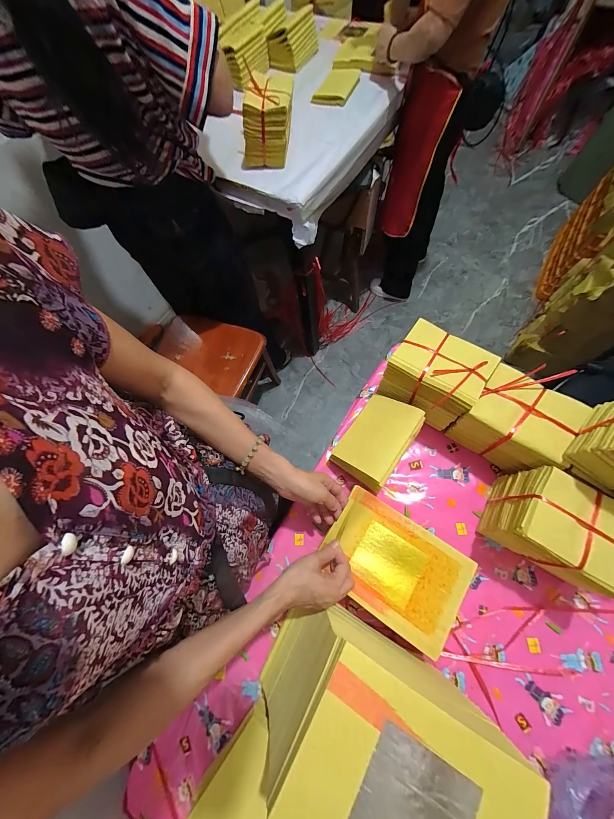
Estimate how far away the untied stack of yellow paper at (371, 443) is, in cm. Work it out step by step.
Edge pixels: (402, 402), (352, 477)
True span ≈ 17.8 cm
Span in the image = √((402 − 352)² + (477 − 402)²) = 90 px
Focal length ≈ 280 px
Distance = focal length × true span / span in the image = 280 × 17.8 / 90 = 55.4 cm
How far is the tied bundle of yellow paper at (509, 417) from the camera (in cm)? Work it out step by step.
Edge pixels: (465, 412), (561, 467)
True span ≈ 21.0 cm
Span in the image = √((561 − 465)² + (467 − 412)²) = 111 px
Distance = focal length × true span / span in the image = 280 × 21.0 / 111 = 53.0 cm
